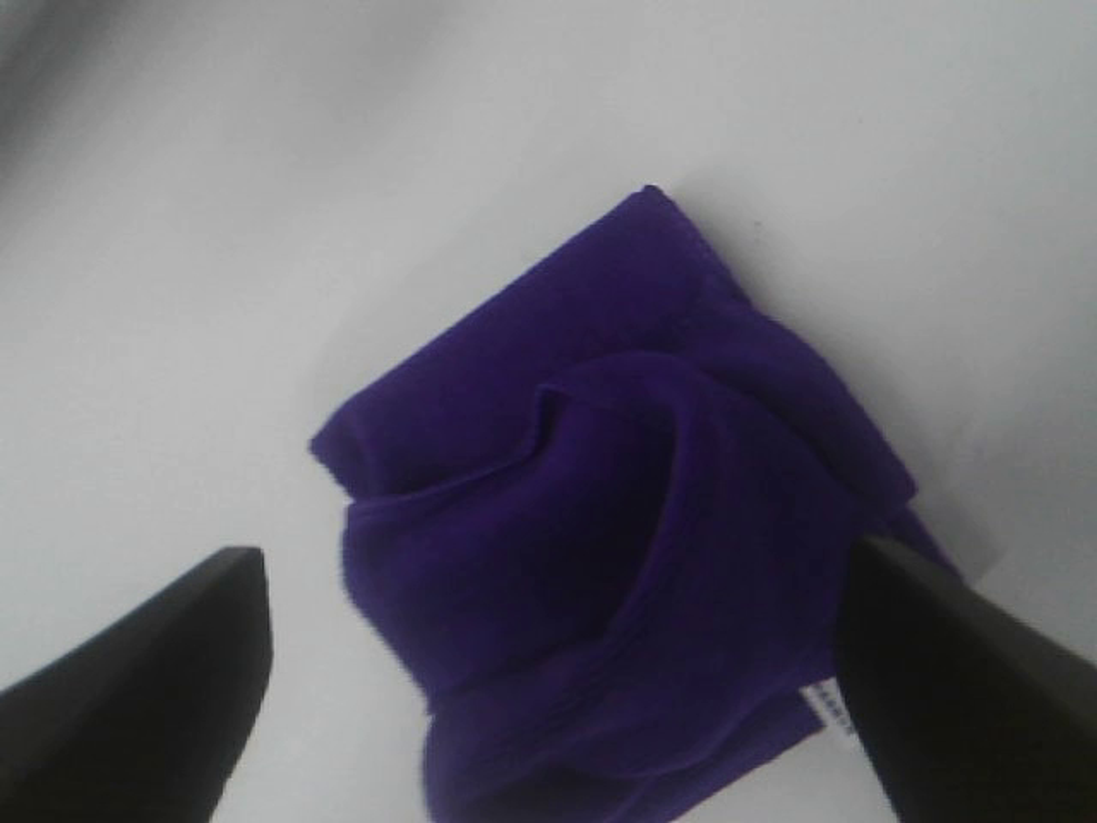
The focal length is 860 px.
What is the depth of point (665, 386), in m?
0.198
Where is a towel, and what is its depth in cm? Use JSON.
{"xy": [617, 568], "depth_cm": 19.9}
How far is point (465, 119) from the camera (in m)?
0.242
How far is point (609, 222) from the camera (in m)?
0.216
